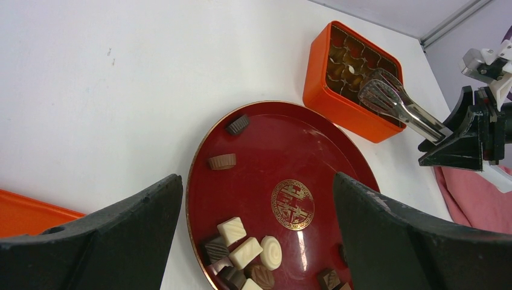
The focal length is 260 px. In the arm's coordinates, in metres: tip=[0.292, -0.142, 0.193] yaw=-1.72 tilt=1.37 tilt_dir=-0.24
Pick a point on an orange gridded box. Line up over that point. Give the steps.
Orange gridded box: pixel (345, 57)
Going straight down, the gripper lands at: (193, 226)
Offset right in the picture ≈ 0.245 m
Offset up in the picture ≈ 0.322 m
Picture right, in the arm's axes = (cos(yaw), sin(yaw)) = (cos(-1.72), sin(-1.72)) = (-0.149, -0.989)
Picture up, in the arm's axes = (-sin(yaw), cos(yaw)) = (0.989, -0.149)
Move = offset right × picture right + offset up × picture up = 0.245 × (-0.149, -0.989) + 0.322 × (0.989, -0.149) = (0.282, -0.290) m
Goal = tip + move = (0.292, -0.142) + (0.282, -0.290) = (0.574, -0.432) m
Length of the move = √(0.282² + (-0.290)²) = 0.405 m
Lined up before the move (within 0.02 m)? 0.405 ≥ 0.02, so no
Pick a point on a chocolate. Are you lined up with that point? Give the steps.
Chocolate: pixel (256, 271)
Going straight down, the gripper lands at: (193, 226)
Offset right in the picture ≈ 0.074 m
Offset up in the picture ≈ -0.044 m
Picture right, in the arm's axes = (cos(yaw), sin(yaw)) = (cos(-1.72), sin(-1.72)) = (-0.149, -0.989)
Picture up, in the arm's axes = (-sin(yaw), cos(yaw)) = (0.989, -0.149)
Move = offset right × picture right + offset up × picture up = 0.074 × (-0.149, -0.989) + (-0.044) × (0.989, -0.149) = (-0.055, -0.067) m
Goal = tip + move = (0.292, -0.142) + (-0.055, -0.067) = (0.237, -0.209) m
Length of the move = √((-0.055)² + (-0.067)²) = 0.087 m
Lined up (within 0.02 m)? 0.087 ≥ 0.02, so no
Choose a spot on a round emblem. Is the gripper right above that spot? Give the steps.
Round emblem: pixel (292, 197)
Going straight down, the gripper lands at: (193, 226)
Offset right in the picture ≈ 0.133 m
Offset up in the picture ≈ 0.049 m
Picture right, in the arm's axes = (cos(yaw), sin(yaw)) = (cos(-1.72), sin(-1.72)) = (-0.149, -0.989)
Picture up, in the arm's axes = (-sin(yaw), cos(yaw)) = (0.989, -0.149)
Move = offset right × picture right + offset up × picture up = 0.133 × (-0.149, -0.989) + 0.049 × (0.989, -0.149) = (0.029, -0.139) m
Goal = tip + move = (0.292, -0.142) + (0.029, -0.139) = (0.321, -0.281) m
Length of the move = √(0.029² + (-0.139)²) = 0.142 m
Lined up (within 0.02 m)? 0.142 ≥ 0.02, so no
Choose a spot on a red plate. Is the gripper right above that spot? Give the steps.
Red plate: pixel (292, 149)
Going straight down, the gripper lands at: (193, 226)
Offset right in the picture ≈ 0.138 m
Offset up in the picture ≈ 0.124 m
Picture right, in the arm's axes = (cos(yaw), sin(yaw)) = (cos(-1.72), sin(-1.72)) = (-0.149, -0.989)
Picture up, in the arm's axes = (-sin(yaw), cos(yaw)) = (0.989, -0.149)
Move = offset right × picture right + offset up × picture up = 0.138 × (-0.149, -0.989) + 0.124 × (0.989, -0.149) = (0.102, -0.155) m
Goal = tip + move = (0.292, -0.142) + (0.102, -0.155) = (0.394, -0.297) m
Length of the move = √(0.102² + (-0.155)²) = 0.186 m
Lined up (within 0.02 m)? 0.186 ≥ 0.02, so no
